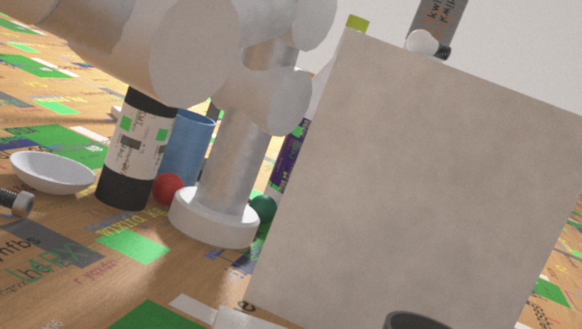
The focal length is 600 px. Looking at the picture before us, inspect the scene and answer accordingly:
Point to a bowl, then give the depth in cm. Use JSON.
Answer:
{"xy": [51, 171], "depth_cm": 68.9}

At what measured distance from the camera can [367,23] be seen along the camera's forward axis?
813 millimetres

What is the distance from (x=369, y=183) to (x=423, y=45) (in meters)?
0.132

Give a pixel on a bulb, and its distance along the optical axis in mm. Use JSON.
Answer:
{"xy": [427, 45], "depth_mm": 537}

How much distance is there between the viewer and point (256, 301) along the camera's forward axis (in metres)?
0.572

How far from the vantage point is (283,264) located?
56.1cm

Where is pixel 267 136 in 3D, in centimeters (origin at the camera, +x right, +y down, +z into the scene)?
(-2.6, -3.2, 67.3)

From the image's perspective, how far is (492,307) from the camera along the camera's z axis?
523mm

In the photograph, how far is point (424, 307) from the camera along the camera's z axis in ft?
1.760

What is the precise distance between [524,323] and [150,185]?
529mm

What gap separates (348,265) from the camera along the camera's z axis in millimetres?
547

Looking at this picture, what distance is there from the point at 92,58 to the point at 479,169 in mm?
321

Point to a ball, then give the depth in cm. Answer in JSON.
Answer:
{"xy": [166, 188], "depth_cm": 72.0}

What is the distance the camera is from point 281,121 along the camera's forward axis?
0.659 m

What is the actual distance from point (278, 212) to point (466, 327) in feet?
0.639

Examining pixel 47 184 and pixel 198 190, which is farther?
pixel 198 190

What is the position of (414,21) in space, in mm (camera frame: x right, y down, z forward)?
(127, -147, 619)

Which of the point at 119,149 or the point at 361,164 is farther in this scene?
the point at 119,149

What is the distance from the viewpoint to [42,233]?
55.3 cm

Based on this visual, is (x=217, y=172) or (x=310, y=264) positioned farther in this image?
(x=217, y=172)
